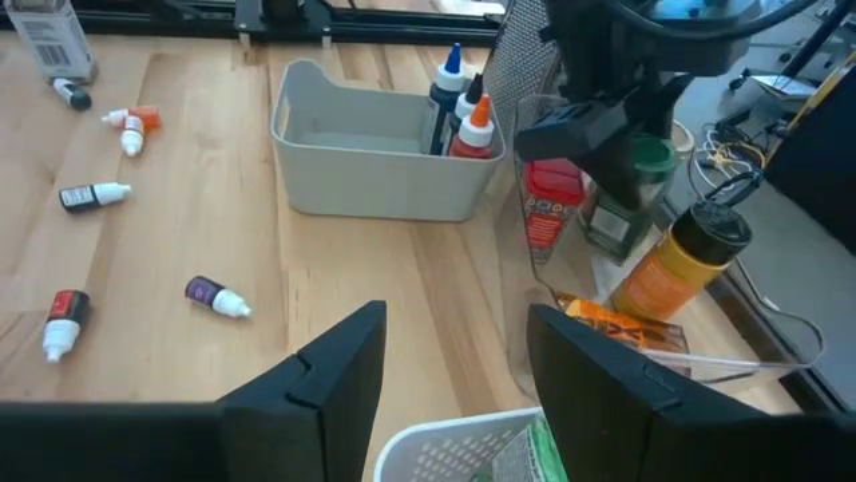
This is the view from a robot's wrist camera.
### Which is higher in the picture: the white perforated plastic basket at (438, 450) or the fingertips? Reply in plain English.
In the picture, the fingertips appear higher than the white perforated plastic basket at (438, 450).

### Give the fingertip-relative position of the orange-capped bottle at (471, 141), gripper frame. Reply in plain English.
The orange-capped bottle at (471, 141) is 0.03 meters to the right, 0.01 meters up and 0.27 meters forward.

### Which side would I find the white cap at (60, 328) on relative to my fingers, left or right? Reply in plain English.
Confirmed: left.

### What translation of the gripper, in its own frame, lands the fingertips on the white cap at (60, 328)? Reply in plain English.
The hand-frame displacement from the fingertips to the white cap at (60, 328) is 0.25 meters to the left, 0.09 meters down and 0.15 meters forward.

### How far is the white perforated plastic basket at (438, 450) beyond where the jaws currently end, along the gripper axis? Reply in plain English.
Estimated 0.08 meters.

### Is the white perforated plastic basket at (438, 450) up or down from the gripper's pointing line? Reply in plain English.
In gripper coordinates, pointing straight at the white perforated plastic basket at (438, 450) requires the gripper to move down.

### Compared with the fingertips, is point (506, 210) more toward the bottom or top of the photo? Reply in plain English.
Point (506, 210) is nearer the top of the photo than the fingertips.

